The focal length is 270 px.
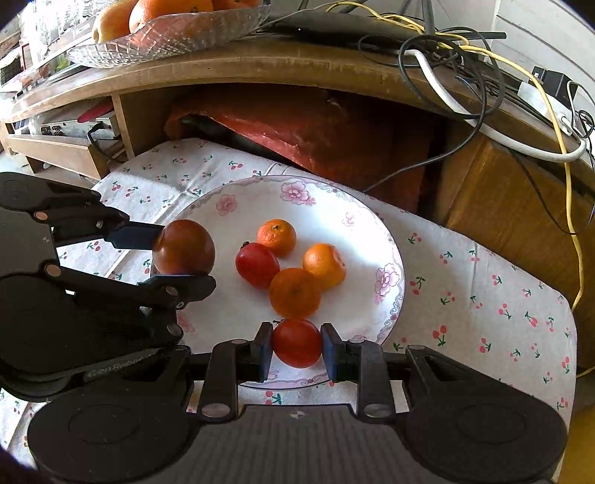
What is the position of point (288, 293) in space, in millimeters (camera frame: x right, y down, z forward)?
(-7, 20, 174)

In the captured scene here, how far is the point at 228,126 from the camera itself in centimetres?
29.4

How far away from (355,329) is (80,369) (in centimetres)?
16.1

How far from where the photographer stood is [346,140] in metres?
0.297

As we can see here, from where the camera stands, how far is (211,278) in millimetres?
168

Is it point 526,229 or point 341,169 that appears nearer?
point 526,229

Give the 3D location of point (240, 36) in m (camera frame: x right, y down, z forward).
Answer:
(-0.061, -0.235, 0.212)

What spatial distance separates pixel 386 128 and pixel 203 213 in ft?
0.897

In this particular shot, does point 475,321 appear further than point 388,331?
Yes

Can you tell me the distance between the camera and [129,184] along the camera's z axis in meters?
0.278

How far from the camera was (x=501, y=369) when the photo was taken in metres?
0.168

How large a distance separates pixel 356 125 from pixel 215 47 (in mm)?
189

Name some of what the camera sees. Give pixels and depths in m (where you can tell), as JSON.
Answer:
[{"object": "white flowered plate", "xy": [334, 200], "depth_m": 0.238}, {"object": "dark red plum", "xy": [184, 247], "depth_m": 0.157}, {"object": "red tomato", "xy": [256, 264], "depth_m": 0.191}, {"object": "glass dish", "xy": [166, 35]}]

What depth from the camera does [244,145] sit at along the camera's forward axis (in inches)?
12.63

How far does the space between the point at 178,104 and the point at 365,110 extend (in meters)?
0.257

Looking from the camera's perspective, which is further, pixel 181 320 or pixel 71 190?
pixel 181 320

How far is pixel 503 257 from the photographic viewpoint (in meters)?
0.233

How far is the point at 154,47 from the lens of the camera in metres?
0.167
